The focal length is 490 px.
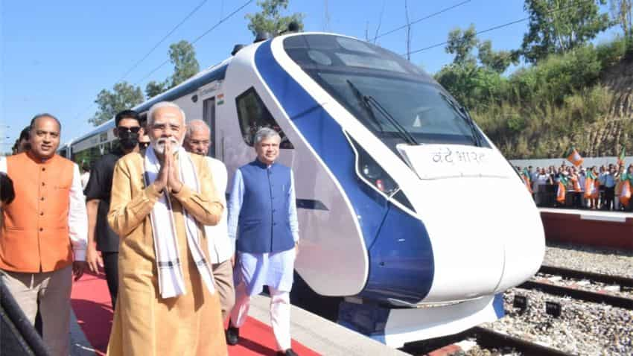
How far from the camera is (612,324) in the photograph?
505cm

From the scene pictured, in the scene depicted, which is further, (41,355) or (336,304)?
(336,304)

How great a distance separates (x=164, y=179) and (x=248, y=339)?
1.96 m

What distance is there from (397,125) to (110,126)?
9.89 metres

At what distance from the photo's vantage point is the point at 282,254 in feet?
11.1

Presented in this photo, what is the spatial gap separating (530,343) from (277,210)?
253cm

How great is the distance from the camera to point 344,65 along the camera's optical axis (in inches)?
193

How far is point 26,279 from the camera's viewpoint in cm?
272

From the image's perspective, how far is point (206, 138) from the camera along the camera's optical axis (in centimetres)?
356

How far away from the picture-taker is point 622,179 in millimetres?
14281

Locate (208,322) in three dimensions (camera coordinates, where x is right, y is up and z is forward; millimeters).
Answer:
(-510, -683, 2324)

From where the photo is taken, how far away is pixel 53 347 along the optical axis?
2.77 metres

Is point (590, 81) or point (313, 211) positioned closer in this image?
point (313, 211)

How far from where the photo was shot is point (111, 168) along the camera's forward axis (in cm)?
320

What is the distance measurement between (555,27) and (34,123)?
40.1 metres

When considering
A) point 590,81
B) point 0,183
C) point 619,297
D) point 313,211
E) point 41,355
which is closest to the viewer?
point 41,355

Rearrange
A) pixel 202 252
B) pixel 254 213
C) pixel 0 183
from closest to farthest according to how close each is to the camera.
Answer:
pixel 202 252 → pixel 0 183 → pixel 254 213

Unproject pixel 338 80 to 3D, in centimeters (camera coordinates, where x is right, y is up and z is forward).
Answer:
(21, 92, 463)

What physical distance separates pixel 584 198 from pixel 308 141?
14467 millimetres

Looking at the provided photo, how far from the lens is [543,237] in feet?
14.0

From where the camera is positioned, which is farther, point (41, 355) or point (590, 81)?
point (590, 81)

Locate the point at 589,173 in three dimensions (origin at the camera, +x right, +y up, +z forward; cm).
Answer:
(878, 16, 1577)

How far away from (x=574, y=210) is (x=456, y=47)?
35.0 meters
